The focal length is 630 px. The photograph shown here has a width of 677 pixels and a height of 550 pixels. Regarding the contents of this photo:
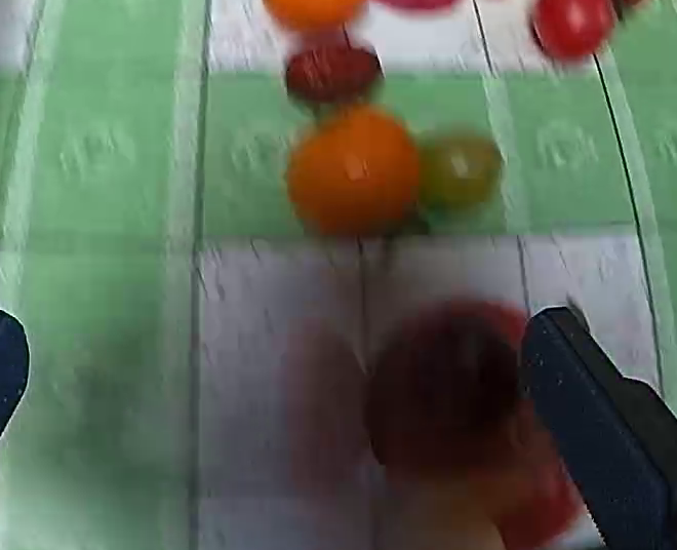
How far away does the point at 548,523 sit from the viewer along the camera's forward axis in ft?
0.56

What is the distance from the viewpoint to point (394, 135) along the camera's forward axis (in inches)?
6.31

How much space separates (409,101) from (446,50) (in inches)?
1.00

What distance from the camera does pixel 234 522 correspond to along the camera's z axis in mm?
159

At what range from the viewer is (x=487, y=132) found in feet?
0.65

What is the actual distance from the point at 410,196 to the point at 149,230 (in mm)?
74

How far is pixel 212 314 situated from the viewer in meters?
0.17

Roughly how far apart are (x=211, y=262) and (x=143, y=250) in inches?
0.78

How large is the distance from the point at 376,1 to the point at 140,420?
0.16m

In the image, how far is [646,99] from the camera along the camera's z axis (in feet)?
0.69

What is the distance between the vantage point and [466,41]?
0.21 m

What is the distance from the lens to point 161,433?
0.16 metres

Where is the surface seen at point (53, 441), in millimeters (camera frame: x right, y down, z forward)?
(-75, 49, 157)

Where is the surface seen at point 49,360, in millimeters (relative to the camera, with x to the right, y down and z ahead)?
(-78, 27, 162)

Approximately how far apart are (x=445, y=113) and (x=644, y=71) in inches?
3.52

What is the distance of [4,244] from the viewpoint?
16.7cm

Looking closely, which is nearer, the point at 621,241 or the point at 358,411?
the point at 358,411

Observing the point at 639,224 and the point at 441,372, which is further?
the point at 639,224

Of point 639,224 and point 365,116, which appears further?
point 639,224

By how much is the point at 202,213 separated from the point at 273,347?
43 mm

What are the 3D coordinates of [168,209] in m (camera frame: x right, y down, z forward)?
(-0.049, -0.018, 0.177)
